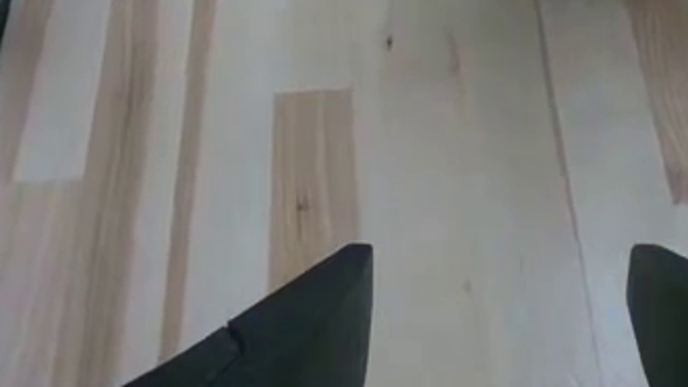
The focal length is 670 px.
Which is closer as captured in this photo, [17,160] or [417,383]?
[417,383]

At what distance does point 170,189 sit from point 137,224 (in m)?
0.02

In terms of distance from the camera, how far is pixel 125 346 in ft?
0.97

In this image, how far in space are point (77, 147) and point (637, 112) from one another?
0.27m

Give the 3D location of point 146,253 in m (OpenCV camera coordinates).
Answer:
(-0.085, 0.026, 0.309)

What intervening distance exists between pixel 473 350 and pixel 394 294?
0.131 ft

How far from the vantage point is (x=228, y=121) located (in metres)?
0.33

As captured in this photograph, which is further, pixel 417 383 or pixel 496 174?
pixel 496 174

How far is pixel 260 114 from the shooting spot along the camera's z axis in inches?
12.90

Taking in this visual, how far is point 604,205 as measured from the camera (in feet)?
0.93

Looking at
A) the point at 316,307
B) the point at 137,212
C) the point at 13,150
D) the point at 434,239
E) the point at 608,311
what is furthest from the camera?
the point at 13,150

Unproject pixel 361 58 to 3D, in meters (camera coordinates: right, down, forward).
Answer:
(0.009, -0.067, 0.331)

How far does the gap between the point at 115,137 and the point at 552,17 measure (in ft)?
0.72

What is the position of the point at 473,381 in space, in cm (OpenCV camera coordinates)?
(5.2, 7.5, 26.7)

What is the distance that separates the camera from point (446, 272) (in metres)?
0.28

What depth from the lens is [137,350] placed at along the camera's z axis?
293 mm

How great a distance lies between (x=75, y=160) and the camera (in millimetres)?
332

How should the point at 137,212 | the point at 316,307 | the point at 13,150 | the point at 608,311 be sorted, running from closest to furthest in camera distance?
the point at 316,307 < the point at 608,311 < the point at 137,212 < the point at 13,150

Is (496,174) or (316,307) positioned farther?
(496,174)

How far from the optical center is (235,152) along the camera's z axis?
0.32m

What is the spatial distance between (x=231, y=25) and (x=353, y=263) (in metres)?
0.28

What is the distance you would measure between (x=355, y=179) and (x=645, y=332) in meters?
0.22

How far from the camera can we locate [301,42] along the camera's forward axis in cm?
34.0
